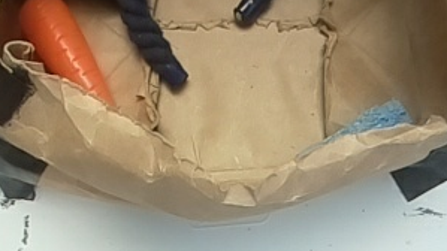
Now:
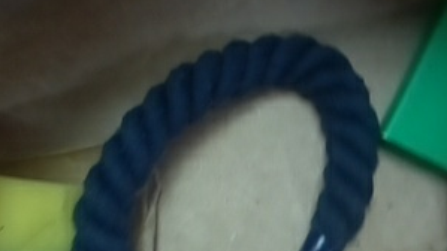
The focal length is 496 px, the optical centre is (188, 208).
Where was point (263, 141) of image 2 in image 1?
out of view
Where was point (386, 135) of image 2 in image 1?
out of view
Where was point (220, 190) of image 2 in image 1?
out of view
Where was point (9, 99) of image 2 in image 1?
out of view
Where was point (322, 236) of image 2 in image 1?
out of view
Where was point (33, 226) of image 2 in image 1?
out of view
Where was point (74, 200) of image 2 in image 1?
out of view
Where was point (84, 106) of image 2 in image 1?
out of view
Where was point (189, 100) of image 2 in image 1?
out of view
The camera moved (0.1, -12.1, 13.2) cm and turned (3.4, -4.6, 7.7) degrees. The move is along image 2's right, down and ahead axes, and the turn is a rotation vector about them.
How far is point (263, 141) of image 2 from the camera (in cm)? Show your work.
Match in image 1: out of view, so can't triangulate
Estimated depth: about 17.5 cm
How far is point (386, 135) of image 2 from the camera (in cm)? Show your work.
Match in image 1: out of view, so can't triangulate
Estimated depth: about 15.8 cm
